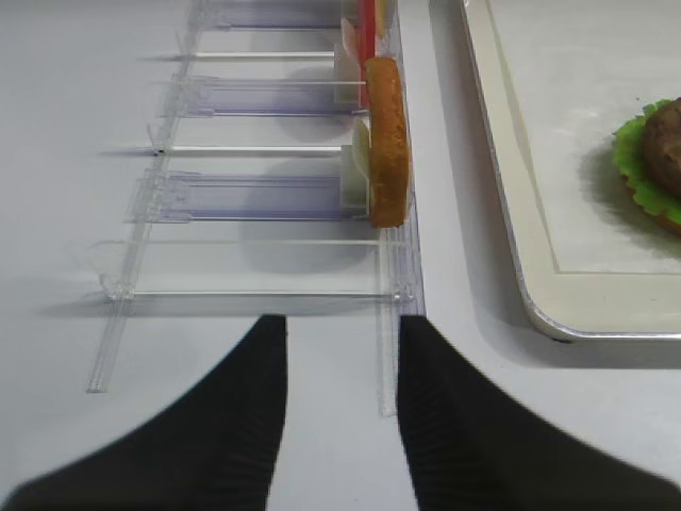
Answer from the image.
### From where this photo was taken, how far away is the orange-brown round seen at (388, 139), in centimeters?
26.4 cm

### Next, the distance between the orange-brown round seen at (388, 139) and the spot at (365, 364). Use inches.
4.9 in

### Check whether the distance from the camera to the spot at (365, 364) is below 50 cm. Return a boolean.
true

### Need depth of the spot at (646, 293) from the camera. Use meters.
0.312 m

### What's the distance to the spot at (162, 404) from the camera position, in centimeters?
28.2 cm

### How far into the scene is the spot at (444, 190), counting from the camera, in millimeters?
362 mm

